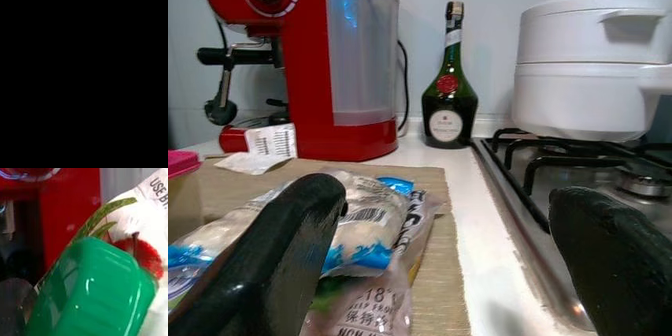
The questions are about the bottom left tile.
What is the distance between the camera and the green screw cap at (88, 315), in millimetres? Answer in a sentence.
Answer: From the lens, the green screw cap at (88, 315) is about 61 mm away.
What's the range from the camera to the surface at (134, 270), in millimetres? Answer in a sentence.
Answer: The surface at (134, 270) sits 66 mm from the camera.
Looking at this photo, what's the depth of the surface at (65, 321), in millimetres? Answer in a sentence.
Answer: Seen from the camera, the surface at (65, 321) lies at a depth of 61 mm.
